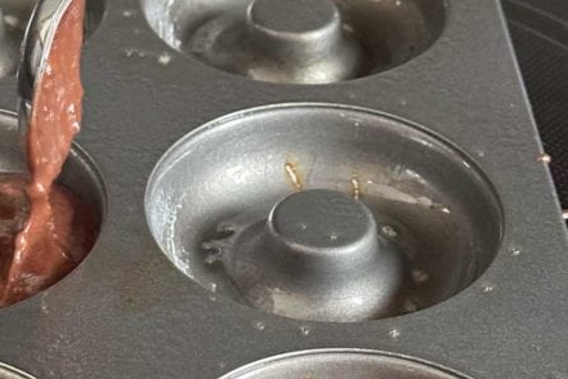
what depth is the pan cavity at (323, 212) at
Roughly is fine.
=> 23 inches.
